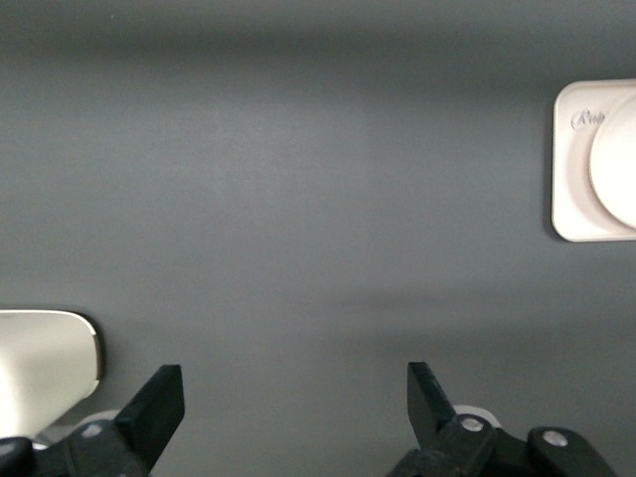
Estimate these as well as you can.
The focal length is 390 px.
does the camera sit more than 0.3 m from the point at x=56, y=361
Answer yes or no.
yes

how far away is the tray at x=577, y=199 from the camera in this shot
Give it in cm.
55.0 cm

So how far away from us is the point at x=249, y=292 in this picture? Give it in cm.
56.8 cm

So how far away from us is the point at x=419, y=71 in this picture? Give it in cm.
53.7 cm

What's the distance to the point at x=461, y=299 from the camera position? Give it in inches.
22.3 in

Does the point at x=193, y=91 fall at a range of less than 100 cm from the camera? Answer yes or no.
yes

